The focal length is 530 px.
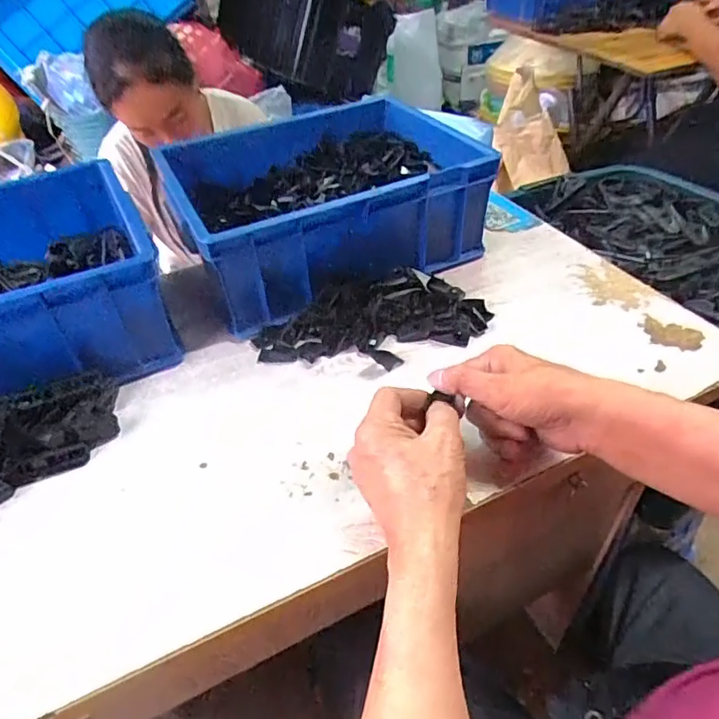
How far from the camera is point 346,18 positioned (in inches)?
81.19

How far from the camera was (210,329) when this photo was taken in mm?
621

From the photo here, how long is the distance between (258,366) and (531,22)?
1594mm

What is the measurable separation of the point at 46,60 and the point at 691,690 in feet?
6.27

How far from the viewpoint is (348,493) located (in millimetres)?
422

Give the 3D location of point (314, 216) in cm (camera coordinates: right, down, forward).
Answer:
(-4.4, -13.9, 51.5)

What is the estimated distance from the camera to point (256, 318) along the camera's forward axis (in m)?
0.56

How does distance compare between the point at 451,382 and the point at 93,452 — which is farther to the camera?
the point at 93,452

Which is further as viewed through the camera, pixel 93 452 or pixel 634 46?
pixel 634 46

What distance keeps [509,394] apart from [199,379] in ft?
1.01

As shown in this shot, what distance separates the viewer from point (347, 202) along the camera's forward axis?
52.6 centimetres

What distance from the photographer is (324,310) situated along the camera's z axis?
55.8 centimetres

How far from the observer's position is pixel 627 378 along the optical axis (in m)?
0.50

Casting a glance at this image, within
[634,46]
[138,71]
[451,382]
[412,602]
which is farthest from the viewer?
[634,46]

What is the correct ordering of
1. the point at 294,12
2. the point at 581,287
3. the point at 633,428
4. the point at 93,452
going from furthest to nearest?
the point at 294,12
the point at 581,287
the point at 93,452
the point at 633,428

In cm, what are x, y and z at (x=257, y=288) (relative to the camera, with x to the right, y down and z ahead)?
(-10.4, -7.3, 53.9)

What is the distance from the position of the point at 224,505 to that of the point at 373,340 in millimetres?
224

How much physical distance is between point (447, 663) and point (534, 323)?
1.210 ft

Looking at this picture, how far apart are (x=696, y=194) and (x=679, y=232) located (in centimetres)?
11.9

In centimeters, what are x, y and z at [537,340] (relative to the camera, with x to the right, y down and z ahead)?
(18.3, -1.9, 54.3)

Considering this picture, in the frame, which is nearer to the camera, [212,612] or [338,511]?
[212,612]

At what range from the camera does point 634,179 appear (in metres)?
0.91

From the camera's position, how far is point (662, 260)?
2.417 ft
